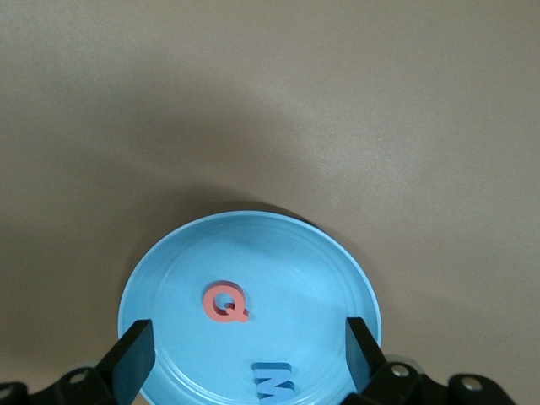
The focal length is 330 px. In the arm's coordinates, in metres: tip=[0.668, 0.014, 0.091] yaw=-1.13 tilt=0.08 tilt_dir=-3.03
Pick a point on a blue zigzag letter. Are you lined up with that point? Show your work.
Blue zigzag letter: pixel (272, 375)
Going straight down, the gripper lands at: (259, 259)
Offset right in the picture ≈ 0.009 m
Offset up in the picture ≈ -0.098 m
Picture right, in the arm's axes = (cos(yaw), sin(yaw)) = (cos(-1.13), sin(-1.13)) = (0.427, -0.904)
Picture up, in the arm's axes = (-sin(yaw), cos(yaw)) = (0.904, 0.427)
Move = offset right × picture right + offset up × picture up = 0.009 × (0.427, -0.904) + (-0.098) × (0.904, 0.427) = (-0.085, -0.050) m
Target = tip + move = (0.668, 0.014) + (-0.085, -0.050) = (0.583, -0.036) m
Distance to move = √((-0.085)² + (-0.050)²) = 0.099 m
Lined up (within 0.02 m)? 0.099 ≥ 0.02, so no
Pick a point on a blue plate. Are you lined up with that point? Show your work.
Blue plate: pixel (302, 284)
Going straight down, the gripper lands at: (259, 259)
Offset right in the picture ≈ 0.033 m
Offset up in the picture ≈ -0.021 m
Picture right, in the arm's axes = (cos(yaw), sin(yaw)) = (cos(-1.13), sin(-1.13)) = (0.427, -0.904)
Picture up, in the arm's axes = (-sin(yaw), cos(yaw)) = (0.904, 0.427)
Move = offset right × picture right + offset up × picture up = 0.033 × (0.427, -0.904) + (-0.021) × (0.904, 0.427) = (-0.005, -0.039) m
Target = tip + move = (0.668, 0.014) + (-0.005, -0.039) = (0.663, -0.025) m
Distance to move = √((-0.005)² + (-0.039)²) = 0.039 m
Lined up (within 0.02 m)? 0.039 ≥ 0.02, so no
